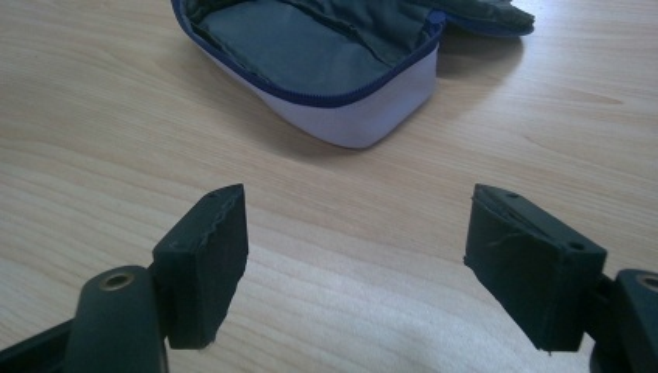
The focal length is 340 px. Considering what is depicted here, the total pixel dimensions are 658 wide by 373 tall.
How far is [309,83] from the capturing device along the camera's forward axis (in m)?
0.244

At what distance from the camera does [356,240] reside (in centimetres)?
17.6

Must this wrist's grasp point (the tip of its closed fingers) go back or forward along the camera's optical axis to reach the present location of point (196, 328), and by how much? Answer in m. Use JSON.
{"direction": "back", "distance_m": 0.049}

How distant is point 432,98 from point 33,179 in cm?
27.1

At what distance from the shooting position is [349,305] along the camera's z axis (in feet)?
0.514

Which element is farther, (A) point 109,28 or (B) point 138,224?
(A) point 109,28

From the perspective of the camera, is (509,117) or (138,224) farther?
(509,117)

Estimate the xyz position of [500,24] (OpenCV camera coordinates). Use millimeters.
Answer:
(115, -108, 223)

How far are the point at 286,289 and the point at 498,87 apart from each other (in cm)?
19.9

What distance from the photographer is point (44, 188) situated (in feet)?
0.697

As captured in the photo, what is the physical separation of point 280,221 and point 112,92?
19.1 cm

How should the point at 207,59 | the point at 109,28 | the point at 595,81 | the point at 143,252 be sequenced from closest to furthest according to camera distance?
the point at 143,252 → the point at 595,81 → the point at 207,59 → the point at 109,28

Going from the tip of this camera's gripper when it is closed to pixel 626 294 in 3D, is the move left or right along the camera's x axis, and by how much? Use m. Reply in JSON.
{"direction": "right", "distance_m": 0.045}

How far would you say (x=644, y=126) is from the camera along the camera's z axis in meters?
0.207

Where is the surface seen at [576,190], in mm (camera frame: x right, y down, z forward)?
(137, 2, 184)

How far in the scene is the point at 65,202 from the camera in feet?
0.671

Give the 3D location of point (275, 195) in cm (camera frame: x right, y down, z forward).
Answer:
(-3.1, 0.5, 19.7)

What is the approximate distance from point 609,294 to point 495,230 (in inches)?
0.97

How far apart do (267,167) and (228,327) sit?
9.5cm

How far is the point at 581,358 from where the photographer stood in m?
0.125

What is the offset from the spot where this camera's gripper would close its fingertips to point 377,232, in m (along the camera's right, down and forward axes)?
(0.017, 0.018, 0.065)

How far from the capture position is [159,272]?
63 mm

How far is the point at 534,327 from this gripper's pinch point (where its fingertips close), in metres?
0.059

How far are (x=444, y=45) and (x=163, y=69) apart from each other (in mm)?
233

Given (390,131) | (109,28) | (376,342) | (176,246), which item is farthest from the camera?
(109,28)

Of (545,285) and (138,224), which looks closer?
(545,285)

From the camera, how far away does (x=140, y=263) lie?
0.177 m
